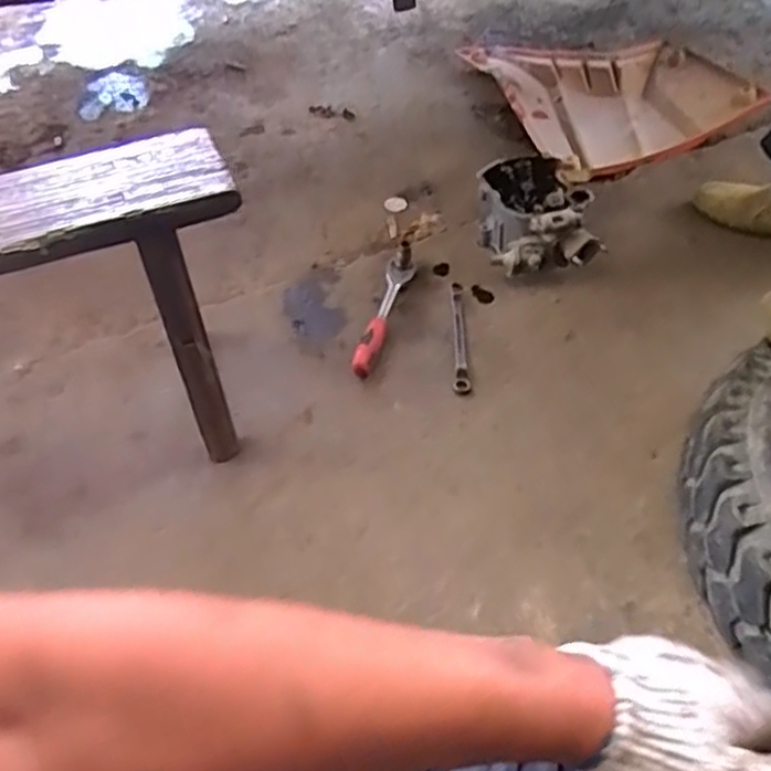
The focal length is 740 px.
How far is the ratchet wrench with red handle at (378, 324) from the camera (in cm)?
99.5
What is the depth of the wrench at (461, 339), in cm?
96.7
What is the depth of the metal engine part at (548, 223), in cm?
107.2
